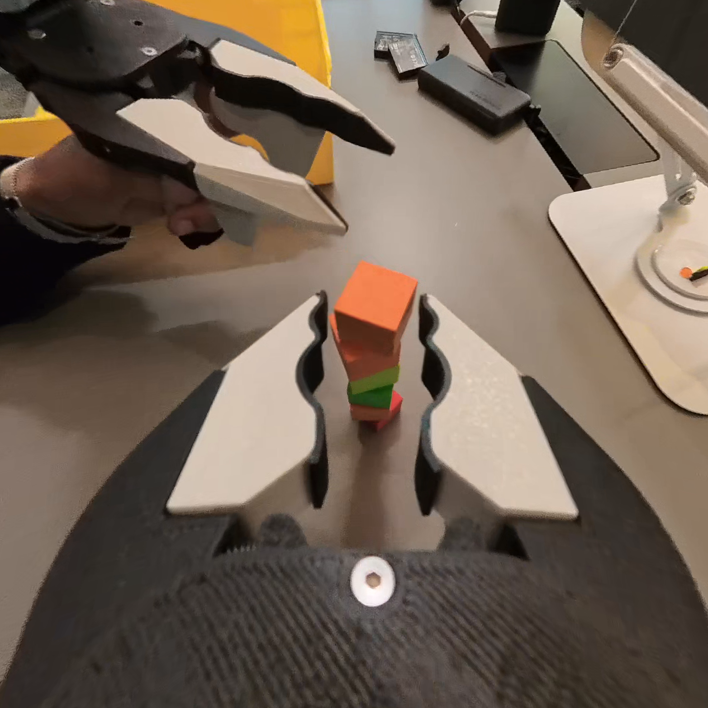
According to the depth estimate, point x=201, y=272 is 334mm from the camera.
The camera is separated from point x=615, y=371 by 271mm.
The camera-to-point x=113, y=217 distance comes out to 236mm.
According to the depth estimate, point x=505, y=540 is 66mm from the camera.
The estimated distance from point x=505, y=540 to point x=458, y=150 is 418mm.
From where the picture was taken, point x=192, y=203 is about 214mm away.
